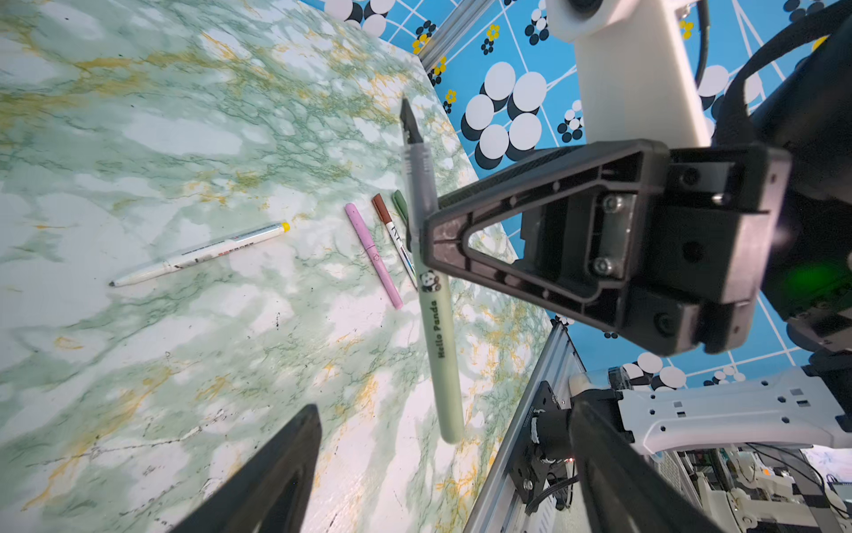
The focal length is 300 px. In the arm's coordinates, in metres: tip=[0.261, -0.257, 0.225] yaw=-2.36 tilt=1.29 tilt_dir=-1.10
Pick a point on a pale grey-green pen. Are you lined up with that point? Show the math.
Pale grey-green pen: pixel (439, 322)
Spot straight below the gripper: (223, 468)
Gap right in the image ~ -0.010 m (measured in the arm's xy plane; from this camera angle, the point appears right of the landing spot)
Gap up in the image ~ 0.025 m
Image right, in the arm's axes = (cos(yaw), sin(yaw)) = (cos(-2.36), sin(-2.36)) = (-0.710, -0.704)
Image up, in the arm's axes = (-sin(yaw), cos(yaw)) = (0.704, -0.710)
Move = gap right * image right + gap up * image up = -0.010 * (-0.710, -0.704) + 0.025 * (0.704, -0.710) = (0.025, -0.011) m
New position = tip + move = (0.261, -0.257) + (0.025, -0.011) = (0.286, -0.268) m
Length of the move = sqrt(0.025**2 + (-0.011)**2) = 0.027 m
Lined up (within 0.02 m)? 0.027 >= 0.02, so no
